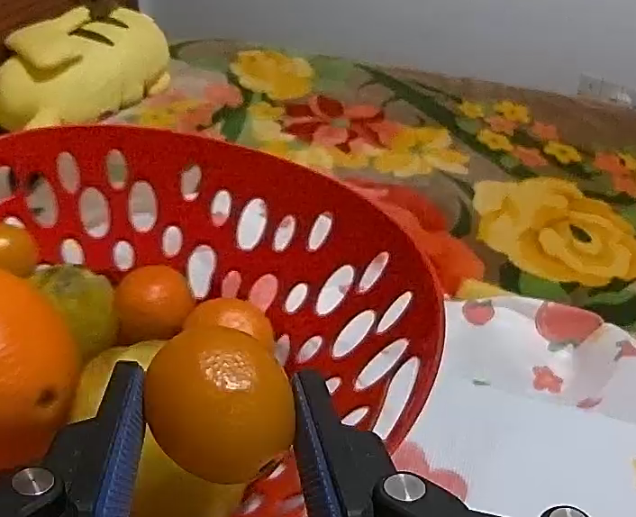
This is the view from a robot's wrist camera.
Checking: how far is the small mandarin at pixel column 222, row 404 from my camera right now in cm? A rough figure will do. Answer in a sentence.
The camera sees the small mandarin at pixel column 222, row 404 at a depth of 10 cm.

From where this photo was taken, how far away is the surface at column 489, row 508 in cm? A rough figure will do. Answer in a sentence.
Measured from the camera, the surface at column 489, row 508 is 23 cm away.

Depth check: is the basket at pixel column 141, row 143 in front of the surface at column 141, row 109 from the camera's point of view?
yes

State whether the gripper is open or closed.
The gripper is partly open, with its jaws closed around a round orange fruit.

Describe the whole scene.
A black and blue gripper holds an orange citrus fruit in front of a red basket with oval holes, which contains more orange, green and yellow fruit. The basket sits by a white cloth printed with strawberries and flowers, and behind it is a fabric with large yellow, red and orange flowers. A yellow plush toy lies at the upper left, and a plain pale wall is in the background.

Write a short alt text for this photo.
A gripper holds a small orange fruit over a red basket of fruit, with flowery fabric behind it.

